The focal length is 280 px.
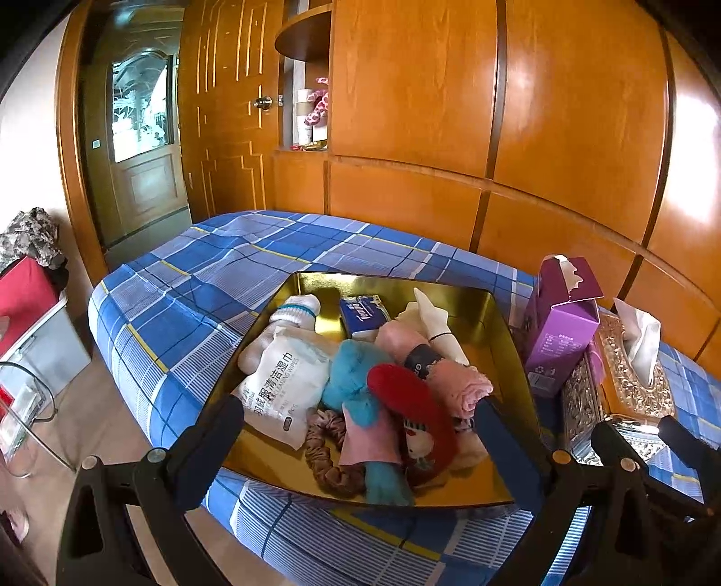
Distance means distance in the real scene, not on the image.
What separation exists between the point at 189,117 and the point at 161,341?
5.603 feet

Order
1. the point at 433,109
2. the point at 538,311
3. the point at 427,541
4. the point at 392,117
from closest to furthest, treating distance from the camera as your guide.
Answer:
the point at 427,541 < the point at 538,311 < the point at 433,109 < the point at 392,117

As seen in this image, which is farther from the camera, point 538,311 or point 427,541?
point 538,311

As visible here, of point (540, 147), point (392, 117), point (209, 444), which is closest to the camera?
point (209, 444)

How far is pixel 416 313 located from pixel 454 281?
181mm

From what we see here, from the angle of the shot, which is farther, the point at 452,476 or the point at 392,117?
the point at 392,117

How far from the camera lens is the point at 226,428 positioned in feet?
0.283

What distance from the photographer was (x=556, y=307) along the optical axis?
0.206m

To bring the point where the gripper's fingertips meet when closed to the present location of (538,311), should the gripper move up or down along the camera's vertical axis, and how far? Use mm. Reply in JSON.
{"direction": "up", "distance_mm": 38}

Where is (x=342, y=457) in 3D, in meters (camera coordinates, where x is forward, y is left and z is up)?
(0.194, 0.012, -0.111)

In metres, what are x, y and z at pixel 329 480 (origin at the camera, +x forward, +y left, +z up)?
(0.183, 0.022, -0.126)

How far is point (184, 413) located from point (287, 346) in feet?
0.476

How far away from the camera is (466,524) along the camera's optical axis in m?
0.163

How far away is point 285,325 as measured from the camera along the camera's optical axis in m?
0.293

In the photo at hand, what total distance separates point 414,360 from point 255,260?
1.263 feet

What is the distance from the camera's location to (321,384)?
245 millimetres

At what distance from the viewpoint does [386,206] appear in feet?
2.017

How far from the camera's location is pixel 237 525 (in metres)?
0.177

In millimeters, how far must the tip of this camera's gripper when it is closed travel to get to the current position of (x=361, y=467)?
99

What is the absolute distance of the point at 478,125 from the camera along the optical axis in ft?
1.349

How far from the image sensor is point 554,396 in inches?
9.98

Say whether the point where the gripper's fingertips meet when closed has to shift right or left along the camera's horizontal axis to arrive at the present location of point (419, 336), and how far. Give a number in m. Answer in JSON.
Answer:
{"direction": "right", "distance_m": 0.059}

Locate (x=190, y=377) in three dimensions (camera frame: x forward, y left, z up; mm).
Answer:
(275, 195, -73)

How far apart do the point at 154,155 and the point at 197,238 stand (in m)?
3.036

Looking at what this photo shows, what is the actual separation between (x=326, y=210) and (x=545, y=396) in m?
0.659

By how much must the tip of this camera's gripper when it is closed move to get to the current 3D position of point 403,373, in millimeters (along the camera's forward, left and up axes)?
(75, -35, -10)

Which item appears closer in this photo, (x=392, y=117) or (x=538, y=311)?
(x=538, y=311)
